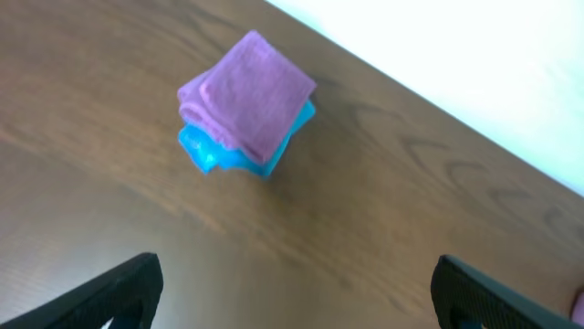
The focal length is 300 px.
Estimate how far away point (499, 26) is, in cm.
40.8
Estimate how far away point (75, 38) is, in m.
0.359
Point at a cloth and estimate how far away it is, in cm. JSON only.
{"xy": [244, 99], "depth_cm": 33.6}
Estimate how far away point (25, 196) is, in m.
0.306
